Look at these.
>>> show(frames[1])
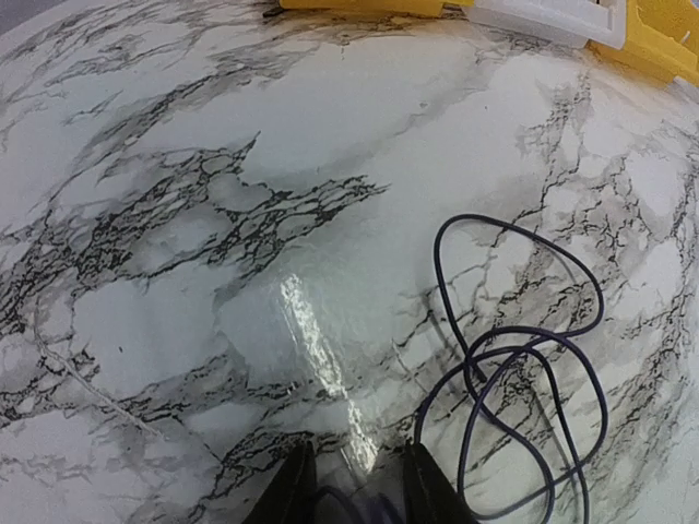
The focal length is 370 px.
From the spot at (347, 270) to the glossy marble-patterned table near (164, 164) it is 8.8 cm.
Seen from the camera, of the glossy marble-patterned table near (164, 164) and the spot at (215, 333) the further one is the glossy marble-patterned table near (164, 164).
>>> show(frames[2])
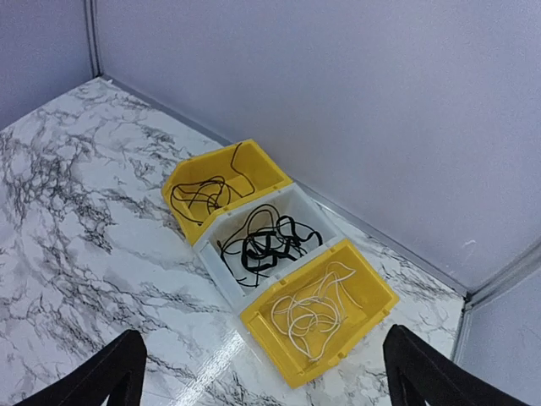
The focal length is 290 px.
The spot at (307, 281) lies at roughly 39.6 cm from the camera.
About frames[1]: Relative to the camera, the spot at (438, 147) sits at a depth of 14.9 cm.
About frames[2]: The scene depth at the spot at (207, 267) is 39.1 cm.
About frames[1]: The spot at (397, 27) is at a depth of 18.8 cm.
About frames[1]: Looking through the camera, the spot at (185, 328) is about 10.9 cm away.
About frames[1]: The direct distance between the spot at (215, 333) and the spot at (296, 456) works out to 4.8 cm.
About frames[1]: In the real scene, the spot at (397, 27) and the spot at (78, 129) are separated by 18.6 cm, point to point.
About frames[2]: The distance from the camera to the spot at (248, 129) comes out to 58.5 cm.
